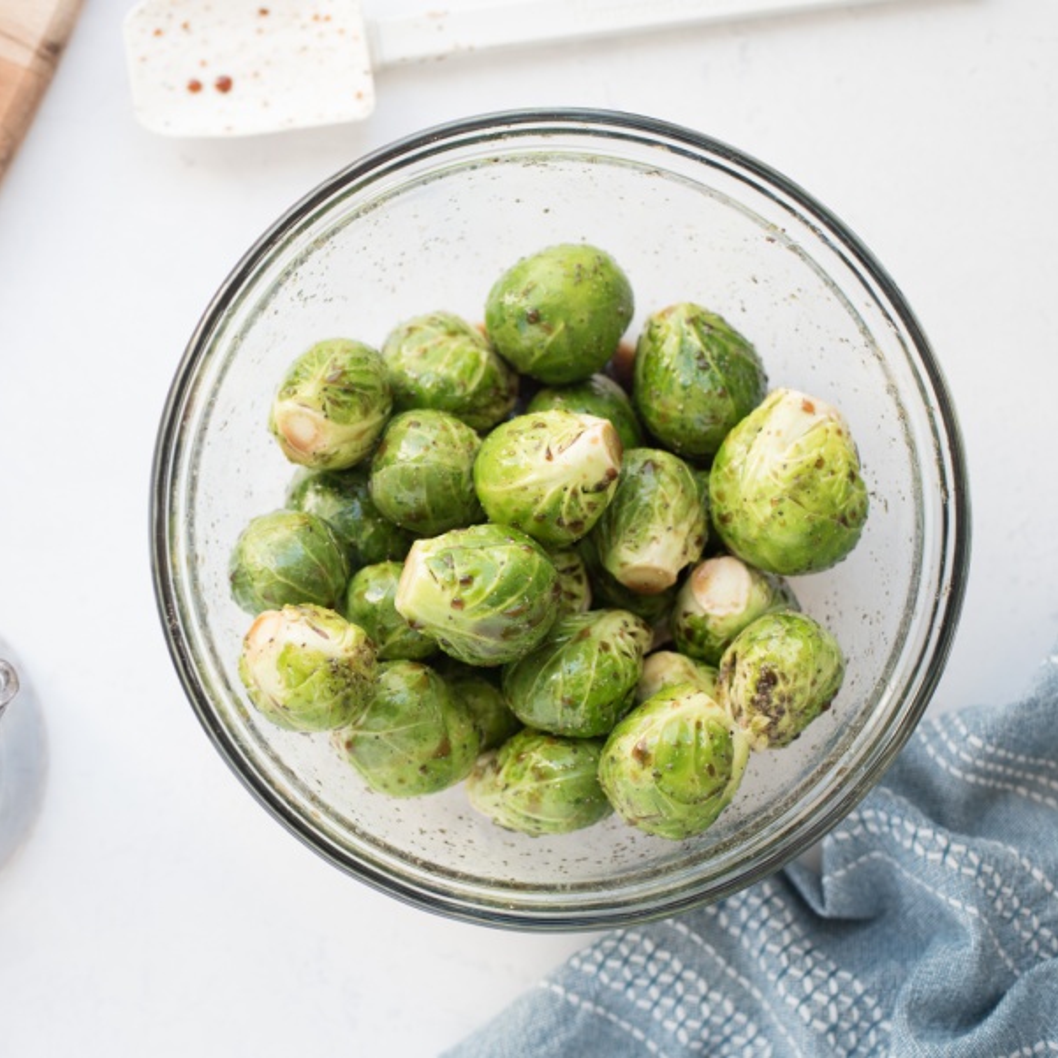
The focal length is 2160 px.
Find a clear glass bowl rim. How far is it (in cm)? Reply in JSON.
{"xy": [946, 474], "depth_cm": 54.7}
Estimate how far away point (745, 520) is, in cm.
52.6
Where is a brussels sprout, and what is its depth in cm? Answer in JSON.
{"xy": [789, 486], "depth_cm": 51.6}
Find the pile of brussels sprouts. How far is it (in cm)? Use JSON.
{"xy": [548, 557], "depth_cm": 52.8}
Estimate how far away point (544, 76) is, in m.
0.617
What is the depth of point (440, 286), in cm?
59.1
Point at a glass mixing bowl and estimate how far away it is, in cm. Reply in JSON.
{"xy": [666, 259], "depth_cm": 58.1}
